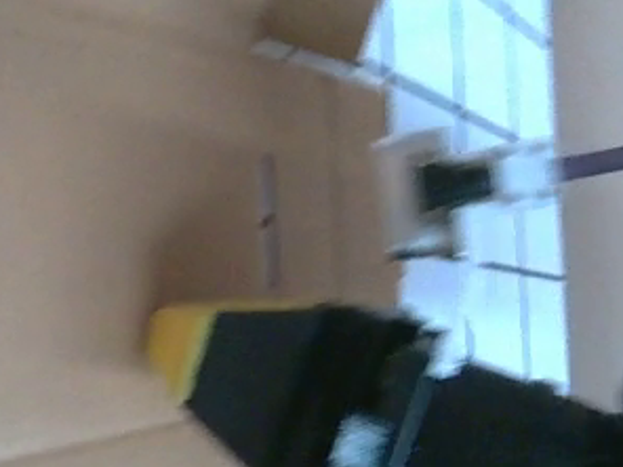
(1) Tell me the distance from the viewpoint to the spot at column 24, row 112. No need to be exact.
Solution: 27cm.
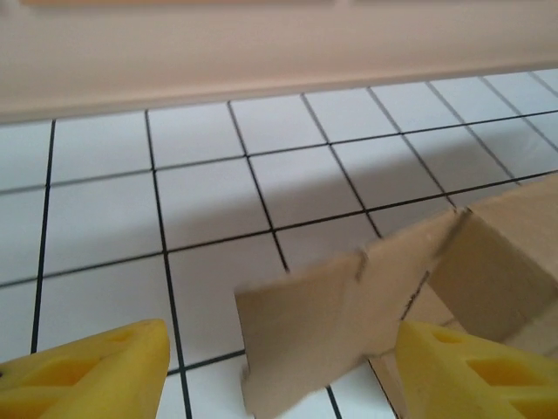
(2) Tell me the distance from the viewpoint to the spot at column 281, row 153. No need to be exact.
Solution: 39cm.
